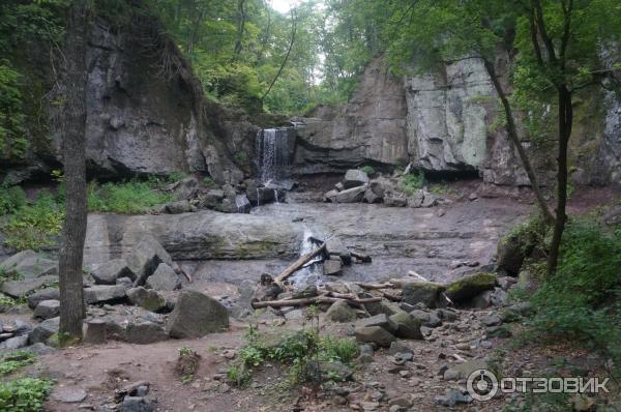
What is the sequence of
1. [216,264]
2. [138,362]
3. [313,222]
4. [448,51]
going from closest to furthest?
[138,362]
[448,51]
[216,264]
[313,222]

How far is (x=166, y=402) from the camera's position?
5219 millimetres

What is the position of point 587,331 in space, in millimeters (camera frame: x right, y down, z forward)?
(2482, 1127, 4137)

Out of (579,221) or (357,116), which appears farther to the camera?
(357,116)

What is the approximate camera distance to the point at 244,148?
907 inches

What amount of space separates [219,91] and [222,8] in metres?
4.47

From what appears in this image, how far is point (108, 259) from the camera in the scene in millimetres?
13750

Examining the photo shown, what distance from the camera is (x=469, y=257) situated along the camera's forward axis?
13.5 meters

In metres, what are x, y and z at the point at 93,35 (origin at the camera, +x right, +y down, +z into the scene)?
(-8.10, -6.36, 17.23)

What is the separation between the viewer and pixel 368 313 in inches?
359

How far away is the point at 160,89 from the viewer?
2011cm

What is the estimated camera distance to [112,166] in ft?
60.1

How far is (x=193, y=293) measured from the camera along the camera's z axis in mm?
7523

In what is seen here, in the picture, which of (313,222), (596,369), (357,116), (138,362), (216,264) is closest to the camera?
(596,369)

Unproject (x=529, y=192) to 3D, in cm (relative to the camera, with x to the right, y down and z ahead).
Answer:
(815, -52, 1719)

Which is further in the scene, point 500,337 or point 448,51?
point 448,51

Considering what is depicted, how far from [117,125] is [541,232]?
15.7 m

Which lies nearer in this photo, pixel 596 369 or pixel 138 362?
pixel 596 369

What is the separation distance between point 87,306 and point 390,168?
1650 cm

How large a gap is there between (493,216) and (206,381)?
42.6 ft

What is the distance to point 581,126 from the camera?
49.9 feet

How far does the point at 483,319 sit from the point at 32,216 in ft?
43.1

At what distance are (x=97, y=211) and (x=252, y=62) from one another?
15727 millimetres
